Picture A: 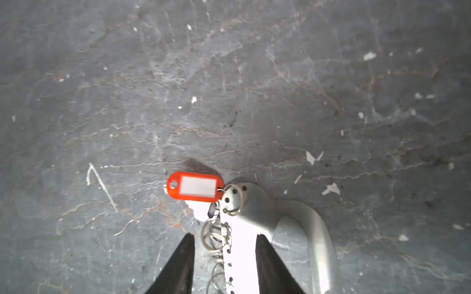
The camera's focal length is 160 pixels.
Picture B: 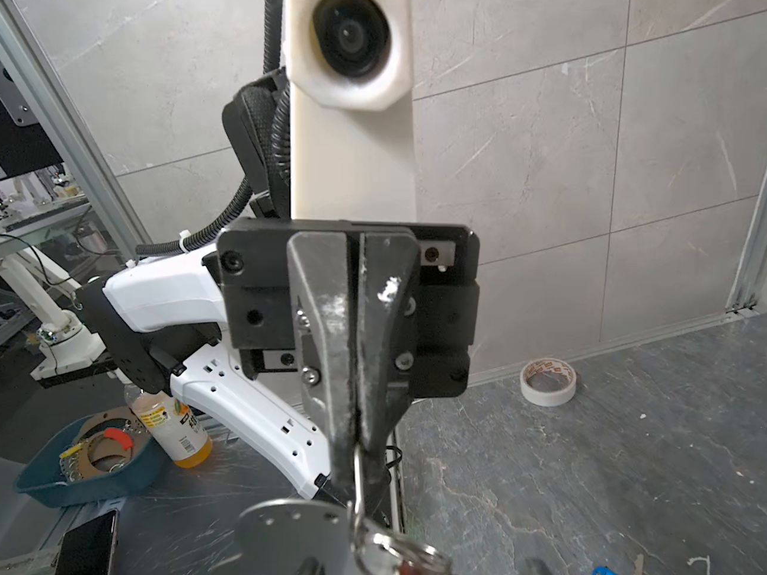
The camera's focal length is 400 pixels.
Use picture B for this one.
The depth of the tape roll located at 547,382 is 68.9 centimeters.
